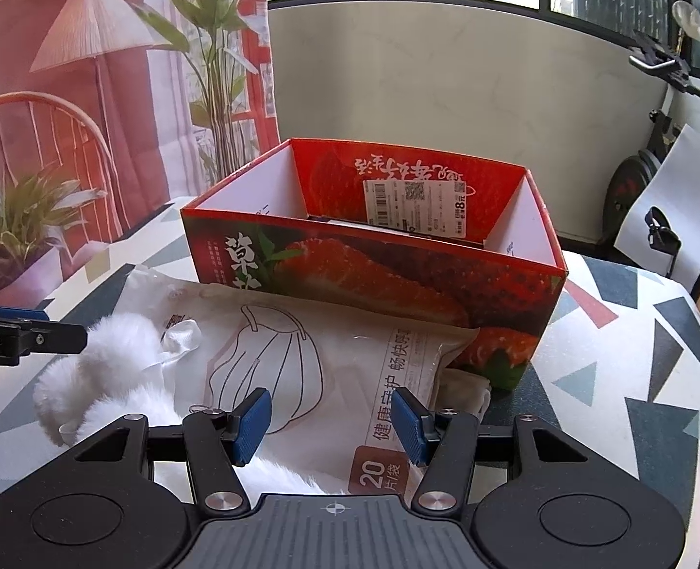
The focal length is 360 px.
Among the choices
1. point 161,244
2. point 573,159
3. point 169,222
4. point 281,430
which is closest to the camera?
point 281,430

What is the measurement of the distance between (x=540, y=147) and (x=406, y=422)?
5.538ft

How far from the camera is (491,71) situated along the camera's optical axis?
1.273 metres

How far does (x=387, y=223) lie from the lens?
0.476 metres

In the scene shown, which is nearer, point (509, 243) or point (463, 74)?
point (509, 243)

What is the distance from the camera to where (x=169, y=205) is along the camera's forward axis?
0.616m

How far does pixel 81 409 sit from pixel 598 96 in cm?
186.4

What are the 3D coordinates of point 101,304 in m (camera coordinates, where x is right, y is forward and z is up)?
(-0.318, 0.385, -0.020)

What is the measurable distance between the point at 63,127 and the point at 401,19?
141.2cm

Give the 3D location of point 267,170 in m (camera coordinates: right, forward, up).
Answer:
(-0.096, 0.408, 0.137)

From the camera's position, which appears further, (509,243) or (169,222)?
(169,222)

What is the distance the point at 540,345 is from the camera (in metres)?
0.331

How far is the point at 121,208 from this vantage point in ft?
1.726

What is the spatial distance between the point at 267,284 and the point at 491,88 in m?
1.500

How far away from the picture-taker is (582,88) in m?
1.171

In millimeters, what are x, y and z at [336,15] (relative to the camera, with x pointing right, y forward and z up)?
(-43, 1283, 1203)

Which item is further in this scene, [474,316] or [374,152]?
[374,152]

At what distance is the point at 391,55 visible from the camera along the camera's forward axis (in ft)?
4.425

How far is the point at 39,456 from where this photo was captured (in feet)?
0.697

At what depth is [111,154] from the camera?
47.0 cm

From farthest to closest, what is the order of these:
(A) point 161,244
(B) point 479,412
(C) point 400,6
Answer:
(C) point 400,6, (A) point 161,244, (B) point 479,412

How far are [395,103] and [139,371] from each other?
1591mm

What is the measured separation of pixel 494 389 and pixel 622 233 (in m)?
1.030
